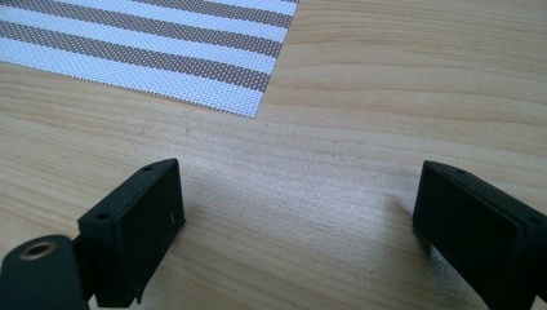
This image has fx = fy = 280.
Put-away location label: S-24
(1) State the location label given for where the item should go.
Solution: S-24
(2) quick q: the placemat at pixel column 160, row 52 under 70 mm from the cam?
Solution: No
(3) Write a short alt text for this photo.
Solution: Open black gripper above a tabletop with a striped mat
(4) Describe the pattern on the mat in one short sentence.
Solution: The mat has alternating white and dark greyish-brown stripes with a woven texture.
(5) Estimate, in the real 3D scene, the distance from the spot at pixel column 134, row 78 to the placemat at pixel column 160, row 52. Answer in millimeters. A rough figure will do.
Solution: 19 mm
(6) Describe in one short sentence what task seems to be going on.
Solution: An open gripper is held over a table, but it isn't clear what it is about to do.
